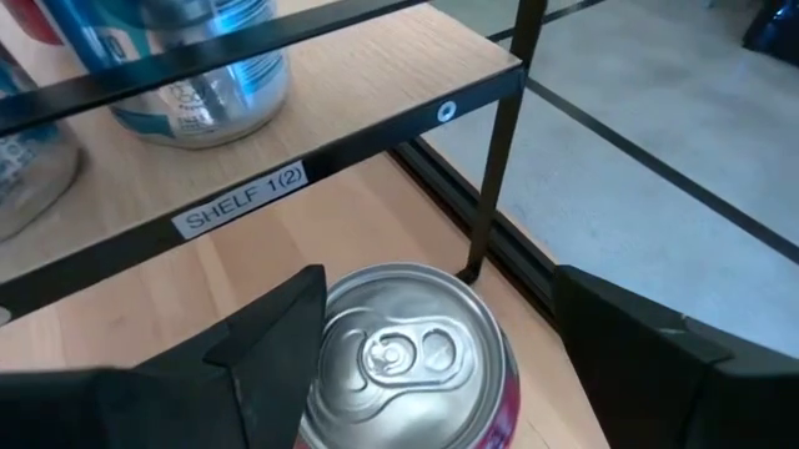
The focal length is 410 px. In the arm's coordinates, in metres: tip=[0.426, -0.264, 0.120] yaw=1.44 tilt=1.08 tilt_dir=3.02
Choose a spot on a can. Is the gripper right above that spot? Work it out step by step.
Can: pixel (415, 387)
Where the gripper would land: (436, 293)
Error right in the picture ≈ -0.007 m
Error up in the picture ≈ -0.025 m
Picture right, in the arm's axes = (cos(yaw), sin(yaw)) = (cos(1.44), sin(1.44)) = (0.130, 0.991)
Picture up, in the arm's axes = (-sin(yaw), cos(yaw)) = (-0.991, 0.130)
Move = error right × picture right + error up × picture up = -0.007 × (0.130, 0.991) + (-0.025) × (-0.991, 0.130) = (0.024, -0.010) m
Goal = tip + move = (0.426, -0.264) + (0.024, -0.010) = (0.450, -0.274) m
Distance to move = √(0.024² + (-0.010)²) = 0.026 m
Lined up (within 0.02 m)? 0.026 ≥ 0.02, so no
